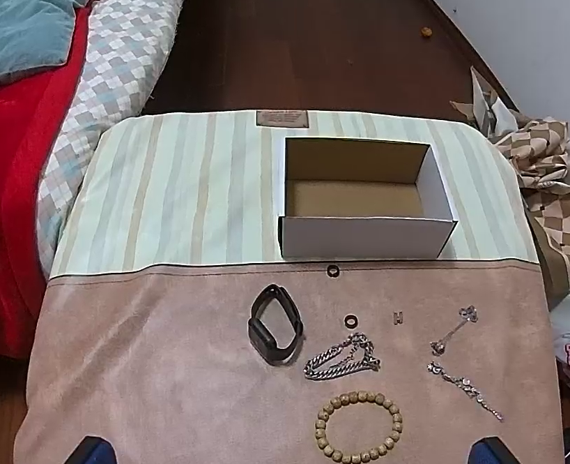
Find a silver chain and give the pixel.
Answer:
[342,357]

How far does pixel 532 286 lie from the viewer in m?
0.453

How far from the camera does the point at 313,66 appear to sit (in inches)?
60.19

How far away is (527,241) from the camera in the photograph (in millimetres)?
492

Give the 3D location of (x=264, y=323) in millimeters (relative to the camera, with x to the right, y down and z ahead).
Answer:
(-21, 92, 423)

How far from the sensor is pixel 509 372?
15.26 inches

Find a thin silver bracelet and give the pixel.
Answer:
(467,389)

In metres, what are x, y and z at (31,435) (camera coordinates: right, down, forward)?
(-0.262, 0.192, 0.341)

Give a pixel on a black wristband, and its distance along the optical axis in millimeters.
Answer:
(274, 325), 421 millimeters

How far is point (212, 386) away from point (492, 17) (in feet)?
5.373

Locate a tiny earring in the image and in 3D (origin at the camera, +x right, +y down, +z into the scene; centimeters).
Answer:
(399, 318), at (11.9, 8.7, 42.3)

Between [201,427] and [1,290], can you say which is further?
[1,290]

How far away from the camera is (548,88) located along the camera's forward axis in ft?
3.632

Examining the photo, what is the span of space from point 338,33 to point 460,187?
1.419m

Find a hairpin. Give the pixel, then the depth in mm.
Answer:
(456, 329), 418 mm

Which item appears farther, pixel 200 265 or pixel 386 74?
pixel 386 74

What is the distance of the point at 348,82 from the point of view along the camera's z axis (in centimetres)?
146.5

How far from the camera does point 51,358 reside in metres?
0.393

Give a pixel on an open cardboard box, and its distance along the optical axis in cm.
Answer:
[367, 240], 44.2 cm

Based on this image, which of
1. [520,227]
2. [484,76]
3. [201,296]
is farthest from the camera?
[484,76]

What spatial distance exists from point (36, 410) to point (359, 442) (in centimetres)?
32.6

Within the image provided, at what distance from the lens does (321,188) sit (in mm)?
530

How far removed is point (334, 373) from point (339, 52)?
1.494m
